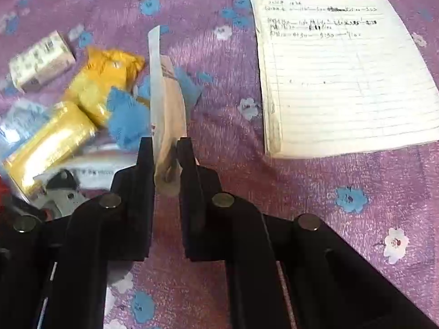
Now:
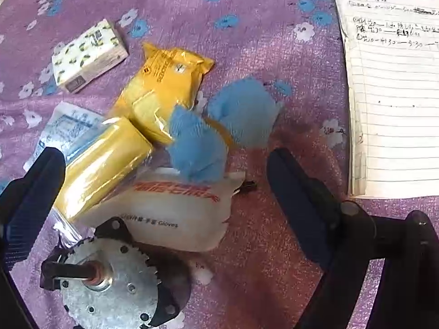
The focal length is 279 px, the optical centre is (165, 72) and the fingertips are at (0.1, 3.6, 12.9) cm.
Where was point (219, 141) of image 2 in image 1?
[148, 115]
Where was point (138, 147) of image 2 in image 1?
[83, 127]
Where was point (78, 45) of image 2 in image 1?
[33, 54]
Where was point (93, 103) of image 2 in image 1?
[46, 99]
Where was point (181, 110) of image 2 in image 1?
[115, 91]
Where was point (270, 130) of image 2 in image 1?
[192, 108]
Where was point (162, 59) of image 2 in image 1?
[102, 57]
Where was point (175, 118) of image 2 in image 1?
[111, 97]
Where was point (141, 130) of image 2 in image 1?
[86, 113]
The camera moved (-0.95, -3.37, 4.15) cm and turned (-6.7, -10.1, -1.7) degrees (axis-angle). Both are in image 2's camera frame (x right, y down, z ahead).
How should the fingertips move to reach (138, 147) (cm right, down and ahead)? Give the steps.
Same point in image 1: (83, 127)
Lens distortion: small
With the camera's turn undone = (83, 127) rotated by (6.7, 10.1, 1.7) degrees = (134, 91)
Shift in y = 91 - 147 = -56 px
Pixels from centre = 91 - 72 = 19 px
Depth = (focal length * move down - pixels from centre * move ahead) / shift = (279 * (-3.37) - 19 * 4.15) / (-56) = (-940.23 - 78.85) / (-56) = -1019.08 / (-56) = 18.2 cm
Right of the camera ~ -1.9 cm
Down from the camera ~ 5.1 cm
Offset = (right, down, depth) - fingertips = (-1.9, 5.1, 18.2) - (0.1, 3.6, 12.9) = (-2.0, 1.5, 5.3) cm
Between the fingers? no
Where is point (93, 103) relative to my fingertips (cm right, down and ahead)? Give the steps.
Same point in image 1: (46, 99)
Lens distortion: small
With the camera's turn undone = (46, 99) rotated by (6.7, 10.1, 1.7) degrees = (101, 63)
Shift in y = 63 - 103 = -40 px
Pixels from centre = 63 - 72 = -9 px
Depth = (focal length * move down - pixels from centre * move ahead) / shift = (279 * (-3.37) - (-9) * 4.15) / (-40) = (-940.23 - (-37.35)) / (-40) = -902.88 / (-40) = 22.6 cm
Right of the camera ~ -6.0 cm
Down from the camera ~ 2.6 cm
Offset = (right, down, depth) - fingertips = (-6.0, 2.6, 22.6) - (0.1, 3.6, 12.9) = (-6.1, -1.0, 9.7) cm
Between the fingers? no
